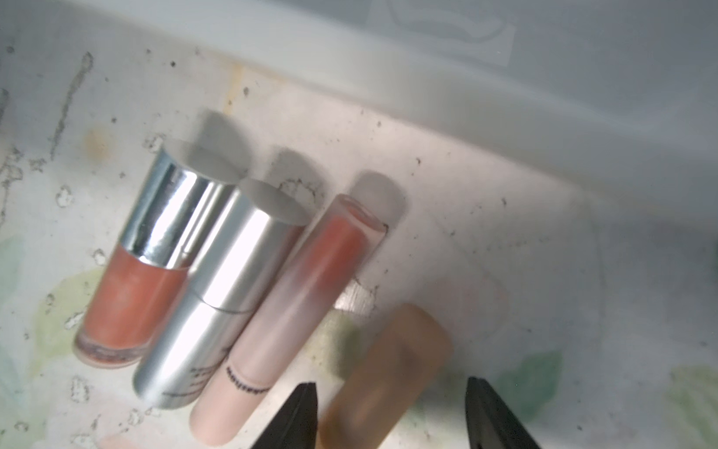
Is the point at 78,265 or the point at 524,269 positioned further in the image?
the point at 78,265

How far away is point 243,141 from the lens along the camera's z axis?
0.350 feet

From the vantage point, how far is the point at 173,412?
0.426 feet

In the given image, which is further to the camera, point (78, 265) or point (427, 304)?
point (78, 265)

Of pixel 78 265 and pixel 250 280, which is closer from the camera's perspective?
pixel 250 280

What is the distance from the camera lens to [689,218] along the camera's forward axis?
78 mm

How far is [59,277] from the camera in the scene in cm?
13.3

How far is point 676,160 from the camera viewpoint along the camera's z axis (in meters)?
0.077

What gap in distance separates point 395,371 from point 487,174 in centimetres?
6.3

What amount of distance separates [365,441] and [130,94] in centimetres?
13.7

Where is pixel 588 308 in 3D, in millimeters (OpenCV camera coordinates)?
(74, 25, 88)

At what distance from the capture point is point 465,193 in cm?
9.2

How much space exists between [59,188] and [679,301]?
224 mm

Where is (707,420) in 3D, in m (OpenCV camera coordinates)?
(0.111, 0.058, 0.083)

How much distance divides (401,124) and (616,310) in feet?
0.286

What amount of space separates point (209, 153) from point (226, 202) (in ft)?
0.079

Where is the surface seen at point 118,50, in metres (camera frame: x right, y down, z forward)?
(-0.085, -0.058, 0.114)

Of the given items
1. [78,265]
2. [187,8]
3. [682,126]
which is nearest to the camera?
[682,126]

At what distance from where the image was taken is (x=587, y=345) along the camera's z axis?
0.293 feet

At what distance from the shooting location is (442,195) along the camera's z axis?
3.68 inches

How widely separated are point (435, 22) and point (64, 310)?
0.178 m

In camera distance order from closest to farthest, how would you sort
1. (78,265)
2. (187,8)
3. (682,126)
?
(682,126) → (187,8) → (78,265)

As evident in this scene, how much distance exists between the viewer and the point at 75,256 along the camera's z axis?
130 mm
